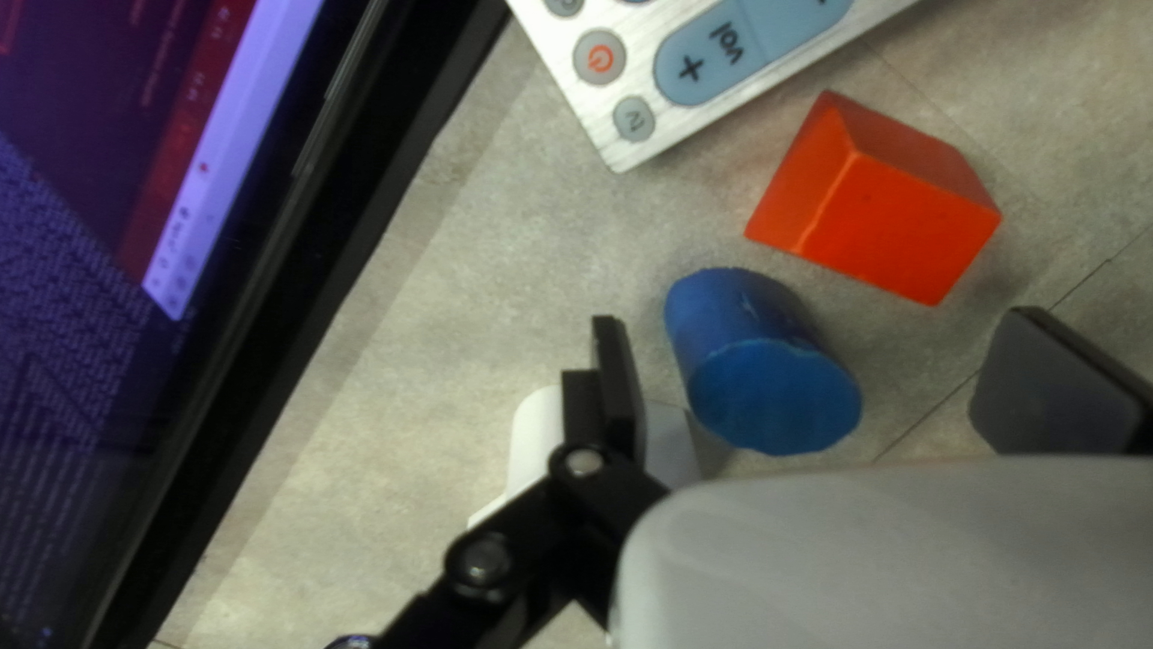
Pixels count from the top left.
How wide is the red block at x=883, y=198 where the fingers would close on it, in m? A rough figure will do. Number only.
0.05
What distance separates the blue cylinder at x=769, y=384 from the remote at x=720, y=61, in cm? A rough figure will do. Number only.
7
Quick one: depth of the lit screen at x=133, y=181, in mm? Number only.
155
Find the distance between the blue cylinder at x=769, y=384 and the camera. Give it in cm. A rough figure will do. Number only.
15
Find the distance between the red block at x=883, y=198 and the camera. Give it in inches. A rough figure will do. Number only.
5
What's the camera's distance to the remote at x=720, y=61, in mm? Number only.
130
